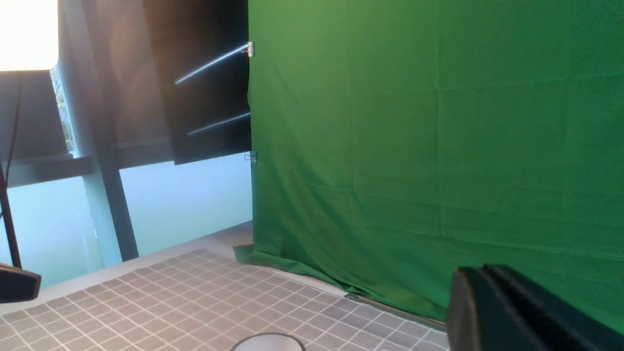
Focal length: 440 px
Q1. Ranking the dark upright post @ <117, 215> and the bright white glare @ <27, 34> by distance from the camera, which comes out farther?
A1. dark upright post

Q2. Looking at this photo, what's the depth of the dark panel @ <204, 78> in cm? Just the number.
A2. 128.3

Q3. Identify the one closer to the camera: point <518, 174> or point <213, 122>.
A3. point <518, 174>

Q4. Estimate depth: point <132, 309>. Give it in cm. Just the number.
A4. 88.3

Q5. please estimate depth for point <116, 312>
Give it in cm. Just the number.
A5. 87.6

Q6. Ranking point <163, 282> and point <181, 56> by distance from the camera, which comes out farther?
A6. point <181, 56>

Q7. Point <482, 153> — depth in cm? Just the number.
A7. 70.6

